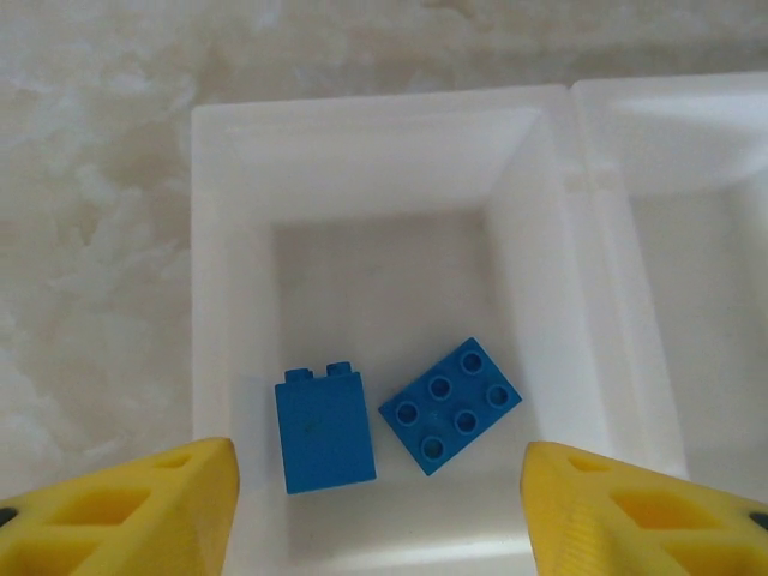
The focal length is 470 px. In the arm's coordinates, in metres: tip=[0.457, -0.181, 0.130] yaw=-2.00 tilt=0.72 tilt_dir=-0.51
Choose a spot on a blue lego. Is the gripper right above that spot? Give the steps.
Blue lego: pixel (462, 395)
Where the gripper would land: (364, 445)
Gap right in the picture ≈ 0.038 m
Gap up in the picture ≈ 0.017 m
Picture right, in the arm's axes = (cos(yaw), sin(yaw)) = (cos(-2.00), sin(-2.00)) = (-0.416, -0.909)
Picture up, in the arm's axes = (-sin(yaw), cos(yaw)) = (0.909, -0.416)
Move = gap right × picture right + gap up × picture up = 0.038 × (-0.416, -0.909) + 0.017 × (0.909, -0.416) = (0.000, -0.042) m
New position = tip + move = (0.457, -0.181) + (0.000, -0.042) = (0.457, -0.223) m
Length of the move = √(0.000² + (-0.042)²) = 0.042 m
Lined up (within 0.02 m)? 0.042 ≥ 0.02, so no
